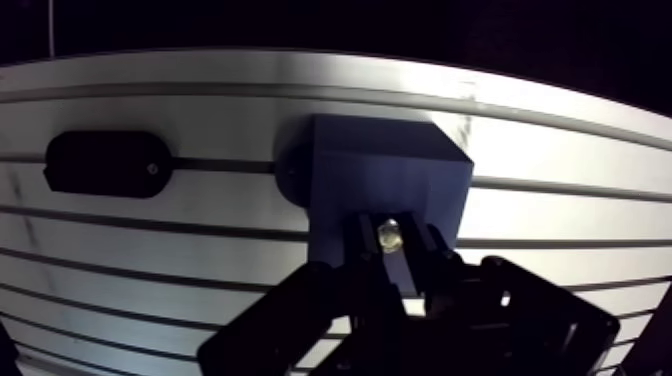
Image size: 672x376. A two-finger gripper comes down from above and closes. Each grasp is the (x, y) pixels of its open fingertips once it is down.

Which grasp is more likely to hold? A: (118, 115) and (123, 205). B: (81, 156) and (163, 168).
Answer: A

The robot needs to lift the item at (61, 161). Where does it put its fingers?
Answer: [[110, 209], [111, 108]]

